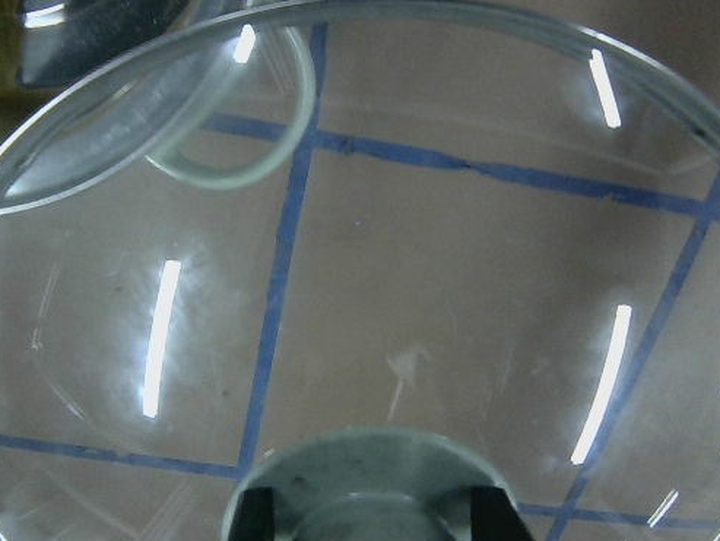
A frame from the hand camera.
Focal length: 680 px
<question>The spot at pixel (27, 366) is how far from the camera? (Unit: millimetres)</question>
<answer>366</answer>
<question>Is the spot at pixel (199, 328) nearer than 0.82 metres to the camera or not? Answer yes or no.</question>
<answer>yes</answer>
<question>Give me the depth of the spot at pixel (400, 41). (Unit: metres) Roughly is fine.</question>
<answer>0.34</answer>
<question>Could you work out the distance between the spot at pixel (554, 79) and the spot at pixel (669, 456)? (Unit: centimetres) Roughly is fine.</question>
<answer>24</answer>
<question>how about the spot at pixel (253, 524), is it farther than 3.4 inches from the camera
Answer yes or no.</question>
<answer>yes</answer>
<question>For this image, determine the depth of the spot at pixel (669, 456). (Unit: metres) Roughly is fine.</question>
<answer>0.42</answer>
